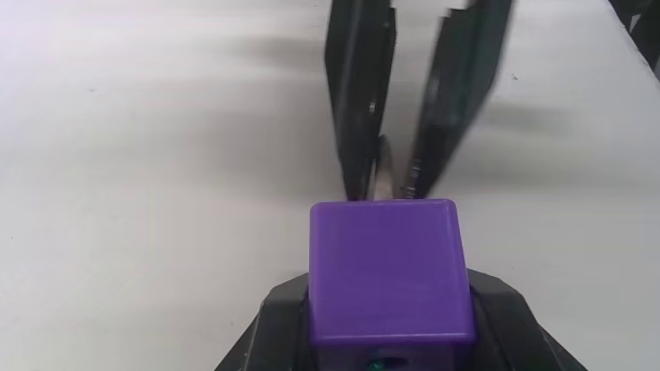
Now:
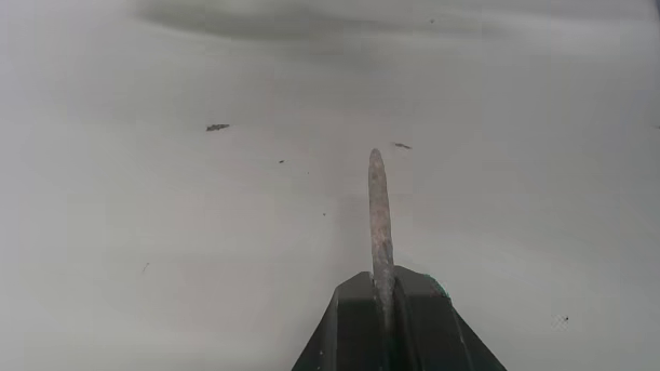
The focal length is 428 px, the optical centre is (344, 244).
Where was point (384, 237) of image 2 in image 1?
moved
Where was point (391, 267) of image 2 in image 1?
moved
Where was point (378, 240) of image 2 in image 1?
moved
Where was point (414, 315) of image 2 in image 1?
on the gripper
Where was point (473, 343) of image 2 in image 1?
on the gripper
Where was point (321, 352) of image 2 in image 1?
on the gripper
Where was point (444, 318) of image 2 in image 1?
on the gripper
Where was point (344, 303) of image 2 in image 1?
on the gripper
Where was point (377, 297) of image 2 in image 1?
on the gripper
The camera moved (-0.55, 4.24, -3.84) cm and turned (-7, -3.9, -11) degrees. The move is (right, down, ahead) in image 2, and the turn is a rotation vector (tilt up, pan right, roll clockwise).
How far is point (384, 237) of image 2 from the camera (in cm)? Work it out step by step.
In image 1: it moved, so can't triangulate
Depth ≈ 10.2 cm
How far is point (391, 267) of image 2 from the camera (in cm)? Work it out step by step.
In image 1: it moved, so can't triangulate
Depth ≈ 9.4 cm
